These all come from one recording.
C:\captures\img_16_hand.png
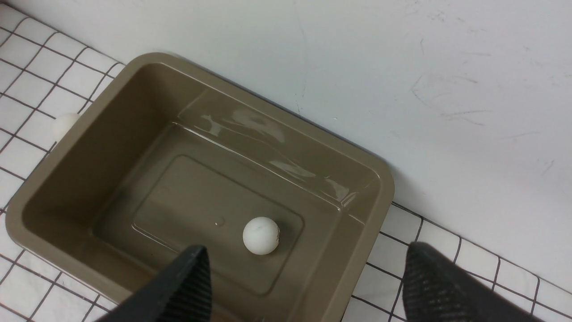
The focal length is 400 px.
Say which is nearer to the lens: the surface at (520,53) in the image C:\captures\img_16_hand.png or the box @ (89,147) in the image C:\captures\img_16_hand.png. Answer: Pretty sure it's the surface at (520,53) in the image C:\captures\img_16_hand.png.
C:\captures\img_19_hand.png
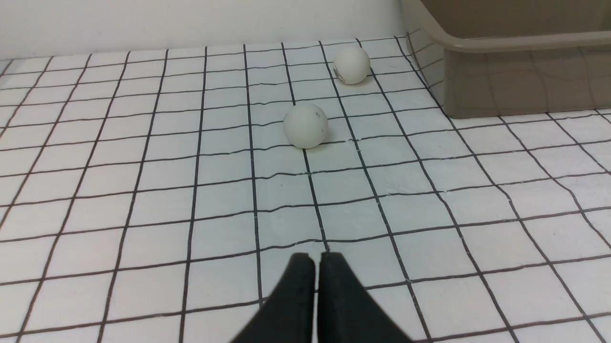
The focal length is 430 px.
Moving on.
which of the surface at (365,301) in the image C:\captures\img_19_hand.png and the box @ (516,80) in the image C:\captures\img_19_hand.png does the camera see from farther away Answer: Farther: the box @ (516,80) in the image C:\captures\img_19_hand.png
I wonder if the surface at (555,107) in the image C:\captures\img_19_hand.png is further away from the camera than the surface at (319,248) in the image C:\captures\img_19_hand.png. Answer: yes
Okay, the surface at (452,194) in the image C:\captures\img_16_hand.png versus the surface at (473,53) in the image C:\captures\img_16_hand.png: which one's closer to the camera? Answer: The surface at (473,53) in the image C:\captures\img_16_hand.png sits closer.
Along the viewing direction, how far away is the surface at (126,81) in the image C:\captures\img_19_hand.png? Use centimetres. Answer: The camera is 47.9 cm from the surface at (126,81) in the image C:\captures\img_19_hand.png.
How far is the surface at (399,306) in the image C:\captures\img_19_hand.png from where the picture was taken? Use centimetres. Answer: That's 26.1 cm.
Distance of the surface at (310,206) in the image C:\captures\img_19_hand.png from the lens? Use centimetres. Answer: 32.7 cm, roughly.
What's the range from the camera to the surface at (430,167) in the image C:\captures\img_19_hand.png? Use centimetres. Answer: 35.8 cm from the camera.
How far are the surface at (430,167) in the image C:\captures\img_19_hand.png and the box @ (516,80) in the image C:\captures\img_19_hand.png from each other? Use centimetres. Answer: The distance is about 10.9 cm.
